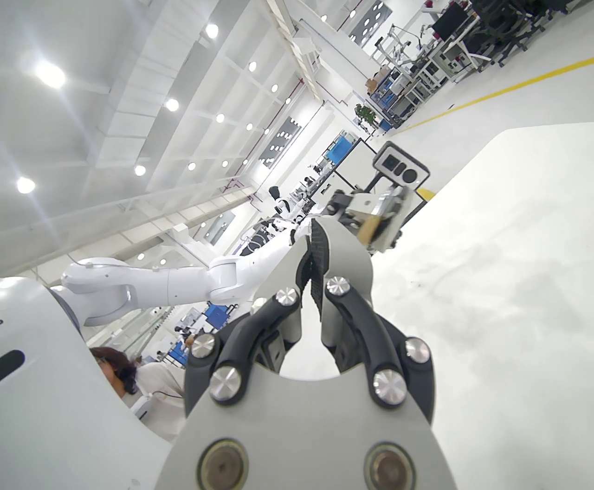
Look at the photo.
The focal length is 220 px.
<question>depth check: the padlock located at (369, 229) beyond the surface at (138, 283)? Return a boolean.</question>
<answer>False</answer>
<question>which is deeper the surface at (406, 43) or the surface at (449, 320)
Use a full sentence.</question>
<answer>Of the surface at (406, 43) and the surface at (449, 320), the more distant from the viewpoint is the surface at (406, 43).</answer>
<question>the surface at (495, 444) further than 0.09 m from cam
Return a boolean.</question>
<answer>True</answer>
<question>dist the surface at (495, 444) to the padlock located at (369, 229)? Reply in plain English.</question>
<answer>Straight-line distance, the surface at (495, 444) to the padlock located at (369, 229): 0.20 m.</answer>
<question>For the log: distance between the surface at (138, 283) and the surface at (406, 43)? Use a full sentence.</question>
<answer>The segment joining the surface at (138, 283) and the surface at (406, 43) has a length of 7.04 m.</answer>
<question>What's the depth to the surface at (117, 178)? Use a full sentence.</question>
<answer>From the lens, the surface at (117, 178) is about 3.59 m away.</answer>
